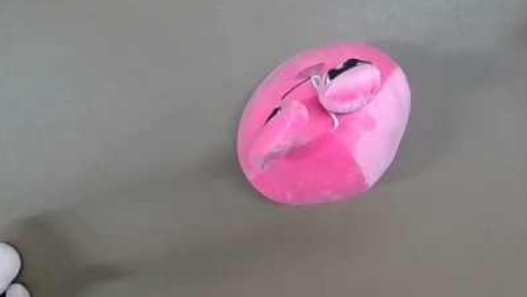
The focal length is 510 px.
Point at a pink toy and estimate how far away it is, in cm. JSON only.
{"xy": [322, 123], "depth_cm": 43.4}
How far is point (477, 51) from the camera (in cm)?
57.3
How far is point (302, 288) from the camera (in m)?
0.620
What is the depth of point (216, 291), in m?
0.624
